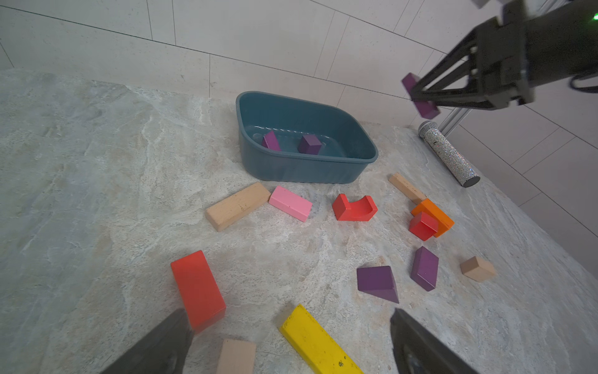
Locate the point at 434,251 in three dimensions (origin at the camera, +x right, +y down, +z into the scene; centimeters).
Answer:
(24.2, 9.8, 36.0)

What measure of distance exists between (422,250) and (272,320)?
258mm

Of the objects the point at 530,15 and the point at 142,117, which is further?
the point at 142,117

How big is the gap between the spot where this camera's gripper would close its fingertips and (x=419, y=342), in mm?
49

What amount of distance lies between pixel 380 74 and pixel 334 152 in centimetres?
27.1

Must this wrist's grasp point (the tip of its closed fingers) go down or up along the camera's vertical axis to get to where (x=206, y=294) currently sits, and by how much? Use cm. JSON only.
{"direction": "down", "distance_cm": 4.0}

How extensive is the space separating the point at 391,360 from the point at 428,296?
11.4 centimetres

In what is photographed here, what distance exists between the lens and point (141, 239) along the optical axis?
0.227 meters

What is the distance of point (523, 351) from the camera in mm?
291

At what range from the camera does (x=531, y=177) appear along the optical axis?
1.974 feet

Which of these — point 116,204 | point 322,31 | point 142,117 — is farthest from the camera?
point 322,31

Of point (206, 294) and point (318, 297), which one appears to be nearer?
point (206, 294)

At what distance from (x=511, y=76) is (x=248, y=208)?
297 millimetres

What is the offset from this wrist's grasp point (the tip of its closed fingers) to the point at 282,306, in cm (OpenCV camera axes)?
(-1.2, 6.8, 13.4)

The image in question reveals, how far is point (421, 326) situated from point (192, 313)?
18.0 cm

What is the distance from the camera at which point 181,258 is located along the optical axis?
8.20 inches

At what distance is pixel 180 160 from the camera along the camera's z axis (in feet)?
1.026

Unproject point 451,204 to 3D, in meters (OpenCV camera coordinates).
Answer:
(0.357, 0.029, 0.473)

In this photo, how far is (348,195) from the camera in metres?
0.381

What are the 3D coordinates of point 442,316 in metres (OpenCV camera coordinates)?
(0.203, 0.161, 0.285)

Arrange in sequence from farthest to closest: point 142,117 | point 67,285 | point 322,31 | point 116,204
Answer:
point 322,31 > point 142,117 > point 116,204 > point 67,285

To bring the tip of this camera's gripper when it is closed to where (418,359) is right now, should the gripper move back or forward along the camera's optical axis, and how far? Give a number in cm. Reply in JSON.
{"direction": "back", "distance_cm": 2.3}

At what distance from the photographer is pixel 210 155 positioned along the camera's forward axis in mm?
339

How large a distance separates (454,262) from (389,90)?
45.5cm

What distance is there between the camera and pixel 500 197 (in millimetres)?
567

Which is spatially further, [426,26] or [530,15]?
[426,26]

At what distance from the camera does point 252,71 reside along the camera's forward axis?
0.469 m
